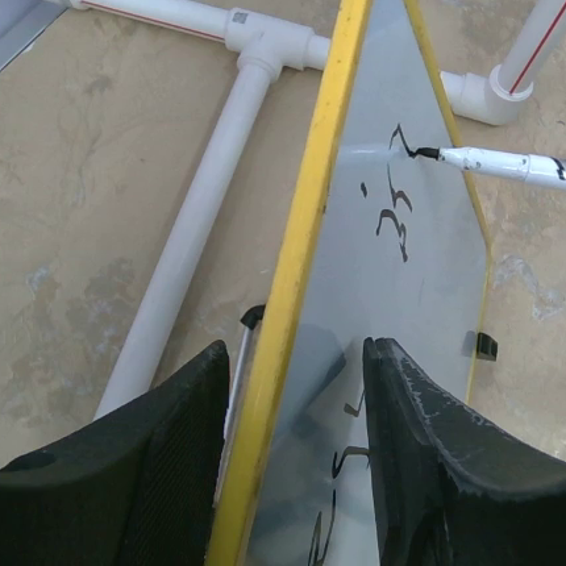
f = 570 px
(1) In the wrist camera image, which vertical direction is the marker located at <550, 171> from the whiteboard located at <395, 270>? Reply with down or up.
Solution: up
(2) Would the fingertips go beyond being level with the marker located at <550, 171> if the gripper moved 4 in the way it points? True or false?
Solution: True.
(3) Can you tell if the marker located at <550, 171> is to the right of your hand? True or false?
Solution: True.
(4) Toward which side of the frame must the marker located at <550, 171> be moved to get to the whiteboard located at <395, 270>? Say left or right.
Solution: left
